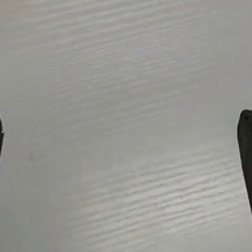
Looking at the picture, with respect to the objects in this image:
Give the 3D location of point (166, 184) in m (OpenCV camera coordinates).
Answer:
(0.024, 0.034, 0.312)

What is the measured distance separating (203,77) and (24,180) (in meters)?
0.12

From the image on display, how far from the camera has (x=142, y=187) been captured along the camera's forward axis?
1.011 ft

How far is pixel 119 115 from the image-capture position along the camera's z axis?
0.30 metres

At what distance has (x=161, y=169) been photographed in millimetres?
310

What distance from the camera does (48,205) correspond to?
0.29m

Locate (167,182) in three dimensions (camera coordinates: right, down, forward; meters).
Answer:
(0.025, 0.033, 0.312)

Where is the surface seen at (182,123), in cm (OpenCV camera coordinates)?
(3.4, -0.2, 30.9)

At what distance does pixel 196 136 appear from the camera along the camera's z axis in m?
0.31

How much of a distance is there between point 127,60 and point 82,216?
92 millimetres

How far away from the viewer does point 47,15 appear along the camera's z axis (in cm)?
27.6

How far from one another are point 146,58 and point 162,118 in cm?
3.7

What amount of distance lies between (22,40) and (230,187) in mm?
155

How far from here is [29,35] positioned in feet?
0.90

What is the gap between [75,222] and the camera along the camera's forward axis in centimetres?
30.0

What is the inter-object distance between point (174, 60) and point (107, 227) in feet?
0.34

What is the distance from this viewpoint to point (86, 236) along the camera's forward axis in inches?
11.93
